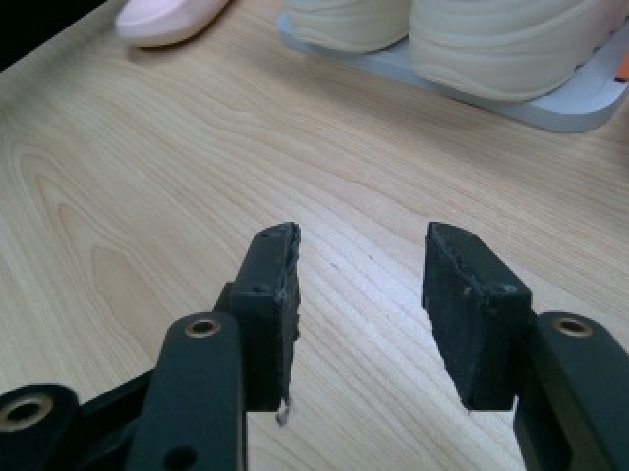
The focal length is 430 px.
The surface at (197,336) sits 2.8 in from the camera.
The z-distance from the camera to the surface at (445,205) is 8.1 in.
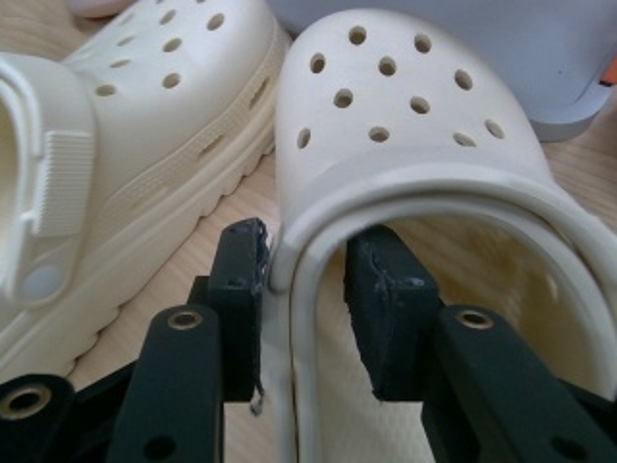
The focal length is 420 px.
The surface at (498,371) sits 2.5 in from the camera.
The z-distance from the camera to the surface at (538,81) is 8.1 in.
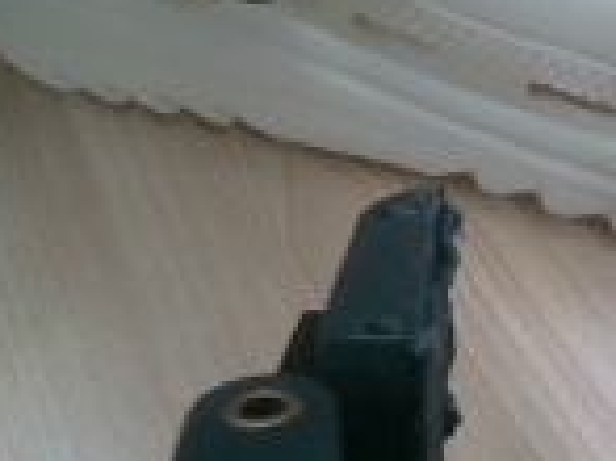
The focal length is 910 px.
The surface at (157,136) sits 9.7 in from the camera.
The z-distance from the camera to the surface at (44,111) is 10.4 in.
